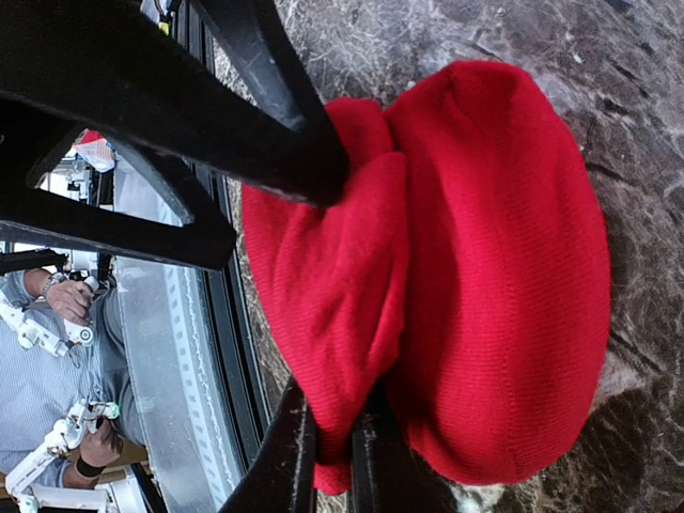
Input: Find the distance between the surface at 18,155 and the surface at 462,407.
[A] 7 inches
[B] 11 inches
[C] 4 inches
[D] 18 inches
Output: C
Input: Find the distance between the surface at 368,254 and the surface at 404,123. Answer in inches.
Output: 1 inch
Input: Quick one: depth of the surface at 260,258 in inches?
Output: 3 inches
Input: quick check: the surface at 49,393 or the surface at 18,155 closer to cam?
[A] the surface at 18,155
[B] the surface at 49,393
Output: A
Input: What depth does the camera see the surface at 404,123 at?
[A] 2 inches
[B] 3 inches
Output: B
